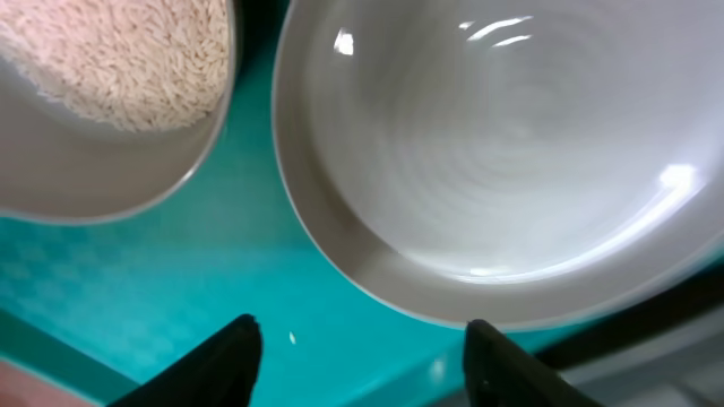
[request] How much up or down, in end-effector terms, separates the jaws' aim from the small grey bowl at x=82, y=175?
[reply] up 2.5cm
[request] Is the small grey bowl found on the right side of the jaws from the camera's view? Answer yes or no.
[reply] no
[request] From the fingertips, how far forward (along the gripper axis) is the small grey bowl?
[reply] about 4.8cm
